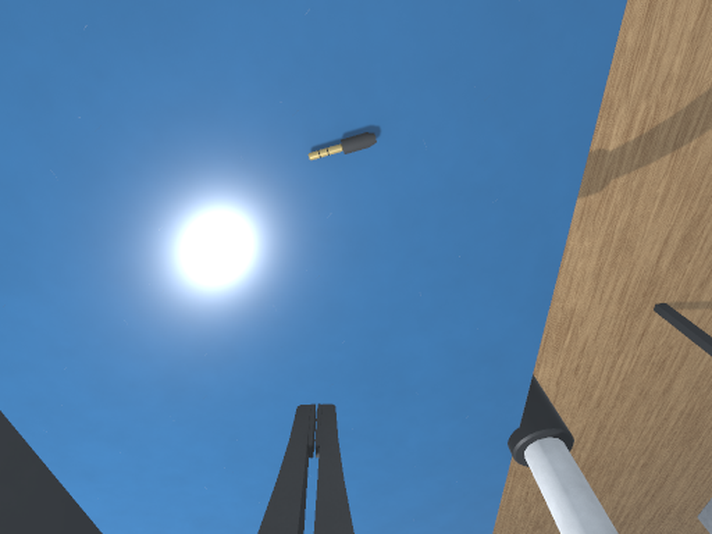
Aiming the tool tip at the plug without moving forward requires one centimetre right and four centimetres up.
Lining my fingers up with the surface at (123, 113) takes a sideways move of sixteen centimetres left.
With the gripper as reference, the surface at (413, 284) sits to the right.
